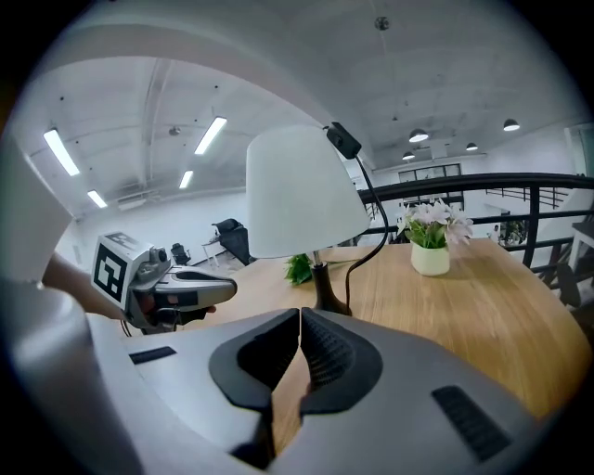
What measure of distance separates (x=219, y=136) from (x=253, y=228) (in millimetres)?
4789

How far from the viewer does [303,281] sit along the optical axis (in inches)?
20.13

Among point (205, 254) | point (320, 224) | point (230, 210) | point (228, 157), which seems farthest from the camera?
point (230, 210)

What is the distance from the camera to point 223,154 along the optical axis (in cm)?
417.9

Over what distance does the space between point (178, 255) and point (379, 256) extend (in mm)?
6545

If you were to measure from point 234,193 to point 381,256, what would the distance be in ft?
24.026

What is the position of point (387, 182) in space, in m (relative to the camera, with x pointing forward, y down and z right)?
(5.613, -2.653, 4.057)

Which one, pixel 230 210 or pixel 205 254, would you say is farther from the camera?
pixel 230 210

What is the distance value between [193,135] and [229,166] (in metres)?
2.417

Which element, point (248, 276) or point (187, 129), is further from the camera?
point (187, 129)

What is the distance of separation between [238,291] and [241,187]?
24.077 ft

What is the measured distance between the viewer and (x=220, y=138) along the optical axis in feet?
10.869

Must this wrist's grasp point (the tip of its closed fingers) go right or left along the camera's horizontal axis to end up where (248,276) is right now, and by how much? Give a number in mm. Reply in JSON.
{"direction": "left", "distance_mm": 257}

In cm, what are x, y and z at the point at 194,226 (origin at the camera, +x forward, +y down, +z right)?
(515.9, -54.7, -446.4)

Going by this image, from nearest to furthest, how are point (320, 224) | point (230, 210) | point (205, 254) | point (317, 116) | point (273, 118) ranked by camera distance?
point (320, 224), point (317, 116), point (273, 118), point (205, 254), point (230, 210)

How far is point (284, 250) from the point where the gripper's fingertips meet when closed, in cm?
7.6

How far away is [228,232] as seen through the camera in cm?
146.6

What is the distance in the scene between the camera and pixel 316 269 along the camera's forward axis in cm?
27.1

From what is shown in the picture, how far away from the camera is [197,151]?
8.128ft

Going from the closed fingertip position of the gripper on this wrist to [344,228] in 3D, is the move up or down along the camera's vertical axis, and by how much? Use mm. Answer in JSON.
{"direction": "up", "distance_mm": 66}

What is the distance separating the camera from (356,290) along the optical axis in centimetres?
37.5

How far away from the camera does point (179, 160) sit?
344.7cm

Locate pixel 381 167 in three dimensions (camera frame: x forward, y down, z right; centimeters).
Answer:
(559.3, -337.5, 384.1)

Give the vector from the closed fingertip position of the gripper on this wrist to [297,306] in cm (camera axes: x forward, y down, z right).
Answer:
(27.4, 13.9, 0.1)

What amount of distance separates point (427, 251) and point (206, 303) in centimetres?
49.7

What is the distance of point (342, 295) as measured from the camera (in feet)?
1.238

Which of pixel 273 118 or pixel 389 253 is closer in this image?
pixel 389 253
